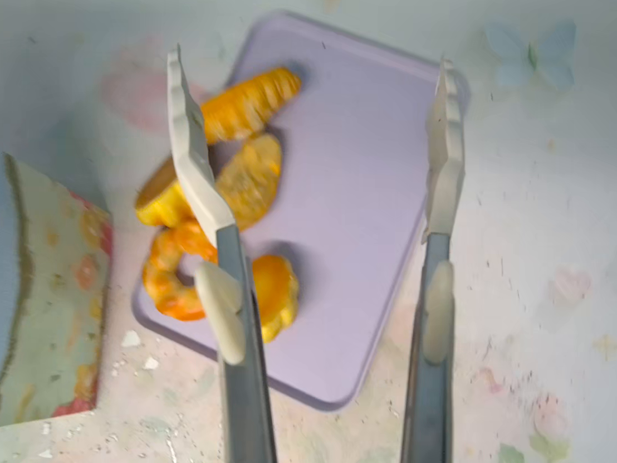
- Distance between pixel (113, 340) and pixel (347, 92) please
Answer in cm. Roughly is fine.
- 38 cm
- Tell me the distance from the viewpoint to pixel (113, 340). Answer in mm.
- 429 mm
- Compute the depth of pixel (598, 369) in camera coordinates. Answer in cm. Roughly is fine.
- 36 cm
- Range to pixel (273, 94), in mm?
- 421 mm
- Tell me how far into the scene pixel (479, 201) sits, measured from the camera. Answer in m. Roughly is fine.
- 0.42 m
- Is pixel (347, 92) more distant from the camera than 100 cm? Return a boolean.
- false
